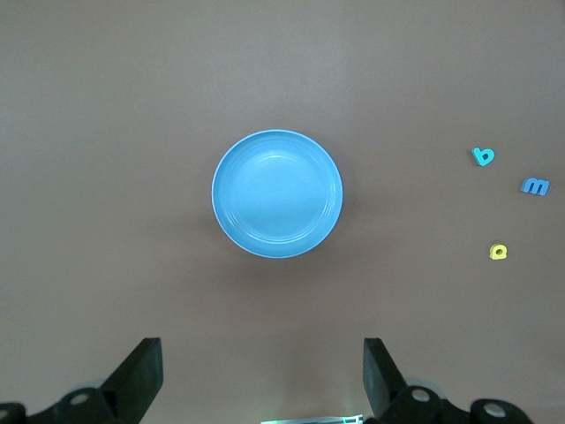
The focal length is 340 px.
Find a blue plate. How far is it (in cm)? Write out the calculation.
Location: (277, 192)
Opposite edges: (212, 193), (342, 193)
Size in the image = 342 - 212 = 130 px
Actual size ≈ 19.6 cm
Distance from the camera = focal length · actual size / size in the image = 340 · 19.6 / 130 = 51.3 cm
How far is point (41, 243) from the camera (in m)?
0.557
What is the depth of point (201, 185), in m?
0.536
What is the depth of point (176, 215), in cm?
54.7
